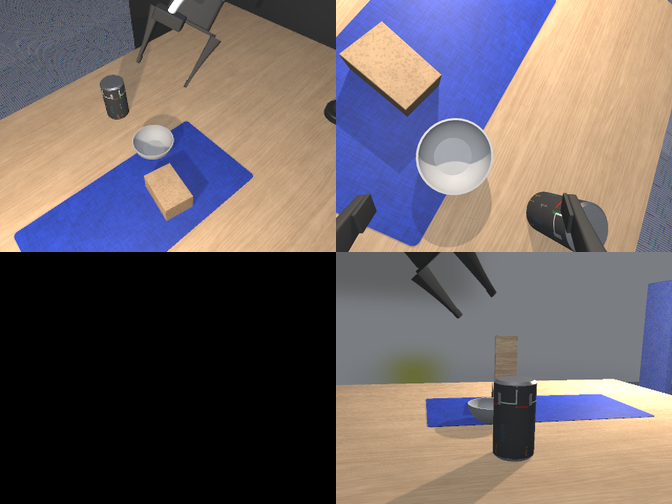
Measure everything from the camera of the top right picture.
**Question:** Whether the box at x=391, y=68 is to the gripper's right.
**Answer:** no

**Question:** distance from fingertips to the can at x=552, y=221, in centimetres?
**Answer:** roughly 21.8 cm

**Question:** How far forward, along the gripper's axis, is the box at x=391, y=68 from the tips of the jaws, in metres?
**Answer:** roughly 0.210 m

